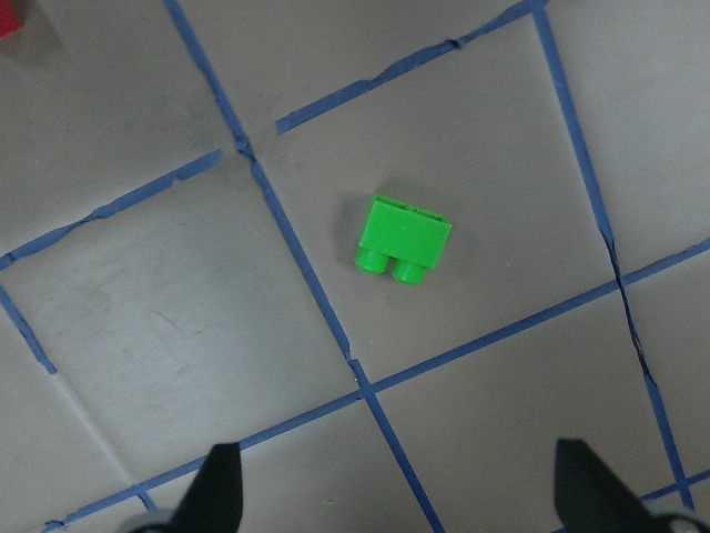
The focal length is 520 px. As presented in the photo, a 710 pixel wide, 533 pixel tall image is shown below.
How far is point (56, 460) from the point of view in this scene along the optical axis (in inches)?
18.86

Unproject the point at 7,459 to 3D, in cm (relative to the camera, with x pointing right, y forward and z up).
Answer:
(-32.6, 47.6, -17.9)

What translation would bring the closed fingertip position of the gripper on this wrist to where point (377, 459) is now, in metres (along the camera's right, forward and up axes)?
(0.008, 0.332, -0.126)

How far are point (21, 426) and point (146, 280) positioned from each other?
0.191 metres

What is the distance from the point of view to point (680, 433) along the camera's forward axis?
496 mm

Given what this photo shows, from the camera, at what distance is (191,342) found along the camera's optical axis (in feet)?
1.470

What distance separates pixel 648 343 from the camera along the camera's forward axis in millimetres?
464

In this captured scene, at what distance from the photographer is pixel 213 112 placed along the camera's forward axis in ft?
1.284

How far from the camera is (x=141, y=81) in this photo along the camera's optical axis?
383mm

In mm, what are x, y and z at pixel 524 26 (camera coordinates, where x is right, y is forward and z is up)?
(123, 381, 178)

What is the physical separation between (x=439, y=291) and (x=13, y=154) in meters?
0.355

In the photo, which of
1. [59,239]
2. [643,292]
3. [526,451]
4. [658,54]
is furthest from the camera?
[526,451]

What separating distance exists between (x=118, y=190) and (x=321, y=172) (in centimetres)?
16.1

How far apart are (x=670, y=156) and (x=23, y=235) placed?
20.67 inches

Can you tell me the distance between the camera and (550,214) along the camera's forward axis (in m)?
0.424

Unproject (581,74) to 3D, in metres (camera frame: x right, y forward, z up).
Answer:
(0.171, 0.393, 0.146)

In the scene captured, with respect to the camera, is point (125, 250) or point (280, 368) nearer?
point (125, 250)

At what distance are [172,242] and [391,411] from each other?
24.4 cm

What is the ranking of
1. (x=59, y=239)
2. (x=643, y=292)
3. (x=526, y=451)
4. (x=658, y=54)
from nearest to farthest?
(x=658, y=54), (x=59, y=239), (x=643, y=292), (x=526, y=451)

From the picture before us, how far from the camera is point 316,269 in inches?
17.00

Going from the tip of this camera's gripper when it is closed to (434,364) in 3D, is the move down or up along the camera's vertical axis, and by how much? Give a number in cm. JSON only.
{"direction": "down", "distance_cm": 3.0}

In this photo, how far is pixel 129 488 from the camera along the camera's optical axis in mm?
491

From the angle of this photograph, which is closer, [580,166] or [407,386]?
[580,166]

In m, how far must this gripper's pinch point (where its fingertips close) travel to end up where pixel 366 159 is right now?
0.283

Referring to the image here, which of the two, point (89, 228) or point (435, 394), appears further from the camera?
point (435, 394)

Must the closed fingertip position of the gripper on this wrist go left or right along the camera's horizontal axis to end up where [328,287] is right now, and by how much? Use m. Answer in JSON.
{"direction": "left", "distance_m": 0.036}

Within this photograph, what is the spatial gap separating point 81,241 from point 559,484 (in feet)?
1.314
